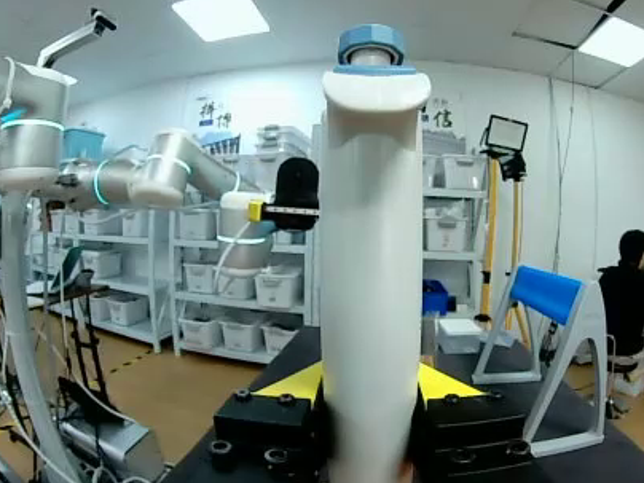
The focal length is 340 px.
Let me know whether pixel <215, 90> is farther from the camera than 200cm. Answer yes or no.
Yes
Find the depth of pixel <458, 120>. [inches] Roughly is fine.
100in
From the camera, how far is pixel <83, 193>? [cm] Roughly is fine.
78cm
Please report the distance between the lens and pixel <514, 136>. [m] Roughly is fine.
1.79m
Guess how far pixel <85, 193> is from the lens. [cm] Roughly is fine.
78cm
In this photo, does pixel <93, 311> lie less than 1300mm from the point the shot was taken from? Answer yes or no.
No
